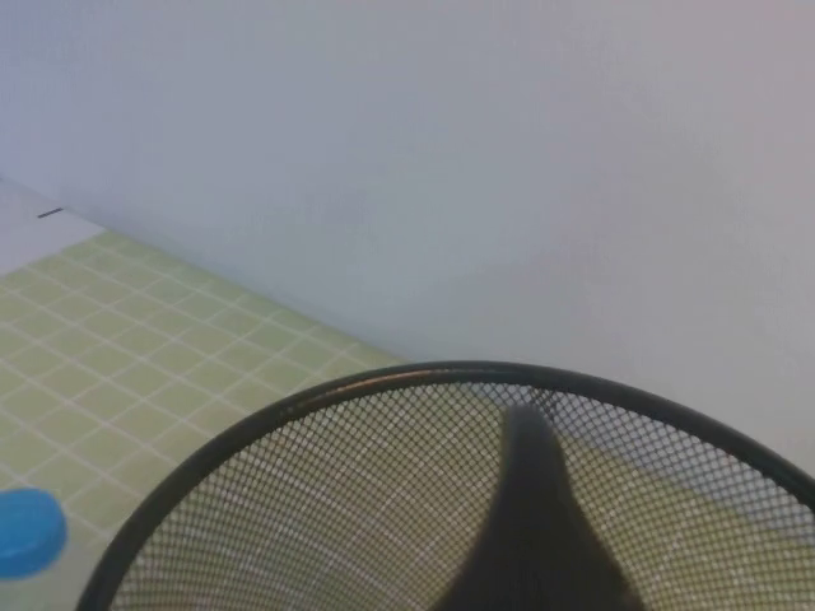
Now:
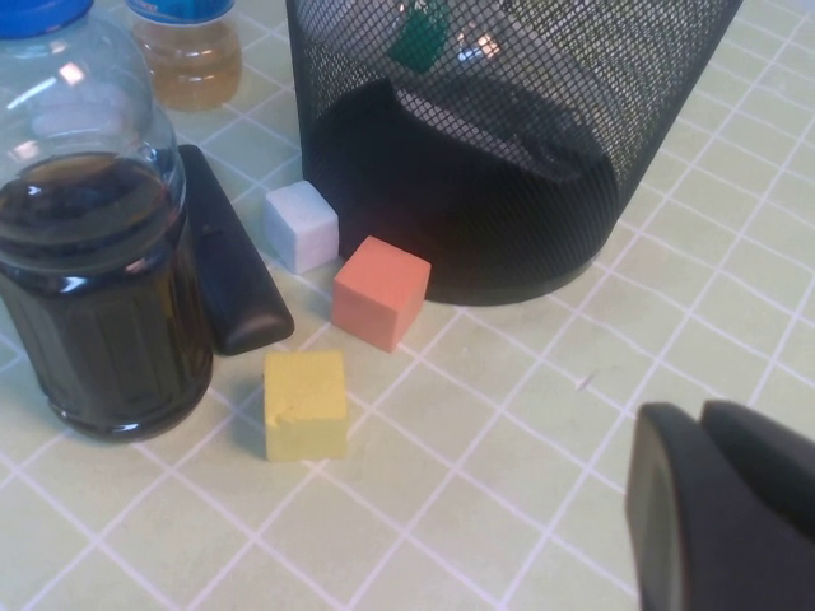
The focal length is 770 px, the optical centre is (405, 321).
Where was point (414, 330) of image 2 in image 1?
out of view
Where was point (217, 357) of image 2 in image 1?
out of view
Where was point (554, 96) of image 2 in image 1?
out of view
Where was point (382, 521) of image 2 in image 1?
out of view
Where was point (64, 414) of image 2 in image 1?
out of view
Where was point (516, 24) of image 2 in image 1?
out of view
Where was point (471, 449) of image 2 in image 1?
out of view
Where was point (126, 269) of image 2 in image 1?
out of view
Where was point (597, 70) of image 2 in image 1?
out of view
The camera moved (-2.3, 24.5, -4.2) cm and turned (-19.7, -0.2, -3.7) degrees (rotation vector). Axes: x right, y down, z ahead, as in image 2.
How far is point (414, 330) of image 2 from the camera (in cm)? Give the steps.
Same point in image 1: out of view, so can't triangulate
Estimated depth ≈ 39.1 cm
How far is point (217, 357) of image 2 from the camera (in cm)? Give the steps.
Same point in image 1: out of view, so can't triangulate
Estimated depth ≈ 37.0 cm
